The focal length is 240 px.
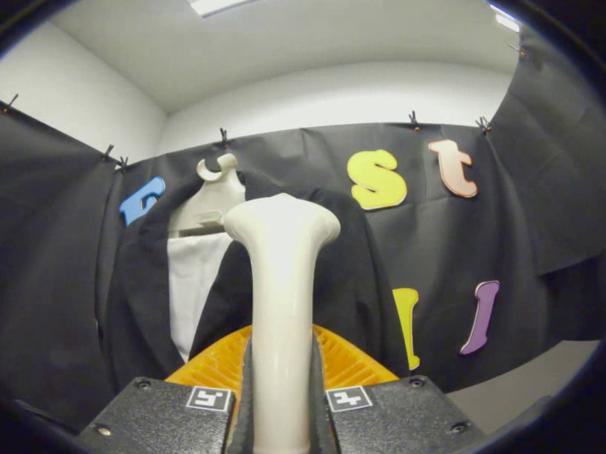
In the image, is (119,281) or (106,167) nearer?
(119,281)

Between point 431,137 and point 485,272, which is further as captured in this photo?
point 431,137

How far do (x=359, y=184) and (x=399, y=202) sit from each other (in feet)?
0.48

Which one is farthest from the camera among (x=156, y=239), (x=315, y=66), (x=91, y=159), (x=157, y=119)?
(x=157, y=119)

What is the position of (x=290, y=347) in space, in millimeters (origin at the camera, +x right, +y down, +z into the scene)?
(-5, 64, 98)

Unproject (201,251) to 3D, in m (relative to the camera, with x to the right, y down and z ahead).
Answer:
(-0.122, 0.034, 0.268)

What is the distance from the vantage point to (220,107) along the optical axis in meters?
1.26

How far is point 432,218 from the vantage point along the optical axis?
67.8 centimetres

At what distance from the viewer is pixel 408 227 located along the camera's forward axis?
683mm

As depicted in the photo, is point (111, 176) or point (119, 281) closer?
point (119, 281)

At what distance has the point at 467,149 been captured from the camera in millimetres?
731

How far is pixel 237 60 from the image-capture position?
105.8 cm

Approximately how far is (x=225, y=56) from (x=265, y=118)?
0.64m

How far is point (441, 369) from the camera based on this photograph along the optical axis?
0.51 m

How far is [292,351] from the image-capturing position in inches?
3.80

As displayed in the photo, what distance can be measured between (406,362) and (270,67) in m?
1.63

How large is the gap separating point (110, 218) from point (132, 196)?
0.508 feet

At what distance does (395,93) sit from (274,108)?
0.62 meters

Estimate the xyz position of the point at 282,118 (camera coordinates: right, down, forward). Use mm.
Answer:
(-88, -597, 1028)

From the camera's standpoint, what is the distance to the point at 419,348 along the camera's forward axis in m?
0.54

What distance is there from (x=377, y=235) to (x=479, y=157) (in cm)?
60.5

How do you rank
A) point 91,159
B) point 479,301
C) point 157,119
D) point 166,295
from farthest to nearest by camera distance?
point 157,119
point 91,159
point 479,301
point 166,295

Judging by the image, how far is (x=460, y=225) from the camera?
0.65 metres
